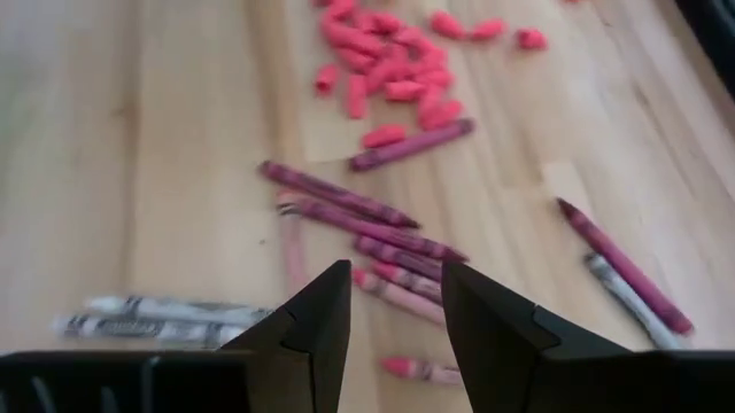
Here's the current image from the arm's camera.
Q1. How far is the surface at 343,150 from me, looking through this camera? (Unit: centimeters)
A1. Roughly 21.6 centimeters

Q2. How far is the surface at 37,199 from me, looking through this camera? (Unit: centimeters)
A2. Roughly 19.1 centimeters

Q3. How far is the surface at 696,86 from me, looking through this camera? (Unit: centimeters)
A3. Roughly 25.9 centimeters

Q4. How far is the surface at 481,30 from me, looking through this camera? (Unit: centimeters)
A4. Roughly 24.9 centimeters

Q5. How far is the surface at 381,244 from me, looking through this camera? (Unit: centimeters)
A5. Roughly 19.1 centimeters

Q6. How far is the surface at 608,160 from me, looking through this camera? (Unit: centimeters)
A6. Roughly 23.0 centimeters

